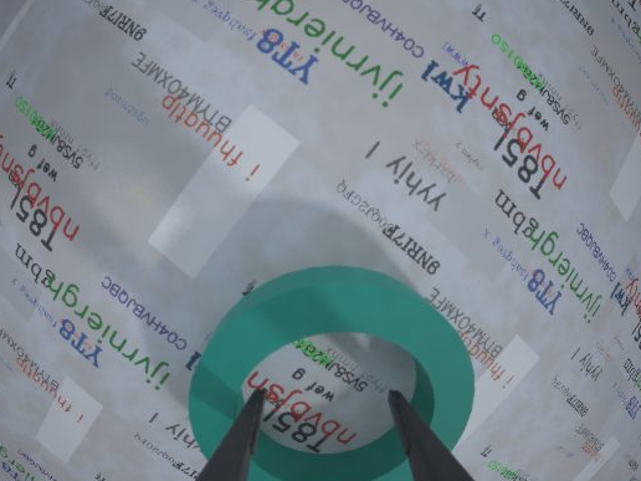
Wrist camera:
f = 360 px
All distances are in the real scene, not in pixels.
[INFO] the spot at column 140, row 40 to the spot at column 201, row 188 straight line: 0.068m
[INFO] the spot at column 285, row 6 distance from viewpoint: 0.121m
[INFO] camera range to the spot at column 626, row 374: 0.164m
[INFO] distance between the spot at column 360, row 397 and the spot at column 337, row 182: 0.092m
